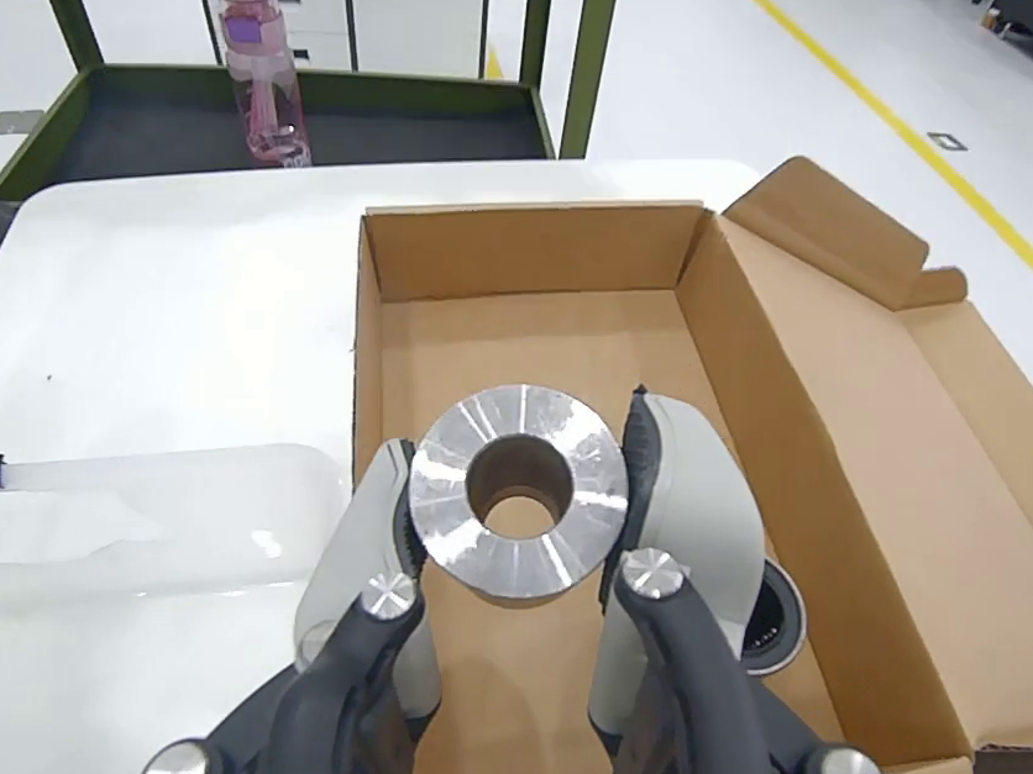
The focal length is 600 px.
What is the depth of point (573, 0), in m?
2.38
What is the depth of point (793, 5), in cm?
265.0
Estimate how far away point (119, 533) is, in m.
0.24
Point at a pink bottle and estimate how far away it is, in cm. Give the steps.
Position in the image: (266, 83)
Opposite edges: (235, 84), (294, 70)
Apparent size = sqrt((294 - 235)^2 + (84 - 70)^2) = 61 px
Real size ≈ 7.0 cm
Depth = focal length * real size / apparent size = 600 * 7.0 / 61 = 68.9 cm
